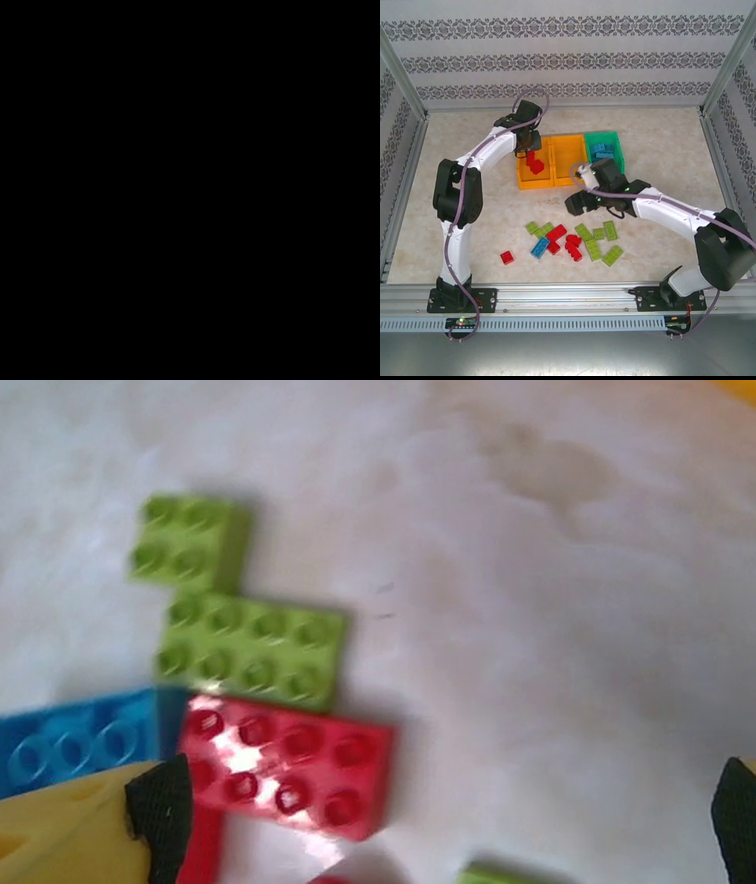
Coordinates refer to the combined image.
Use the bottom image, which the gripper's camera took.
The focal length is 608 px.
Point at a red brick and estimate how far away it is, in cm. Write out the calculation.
Pixel: (285, 760)
Edges: (181, 749), (389, 786)
Apparent size = sqrt((389 - 181)^2 + (786 - 749)^2) = 211 px
Physical size: about 6.6 cm
Depth = focal length * physical size / apparent size = 608 * 6.6 / 211 = 19.0 cm
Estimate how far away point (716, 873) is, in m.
0.17
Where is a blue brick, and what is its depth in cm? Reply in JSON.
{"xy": [79, 744], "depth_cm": 19.5}
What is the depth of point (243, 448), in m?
0.23
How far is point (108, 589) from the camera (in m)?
0.23
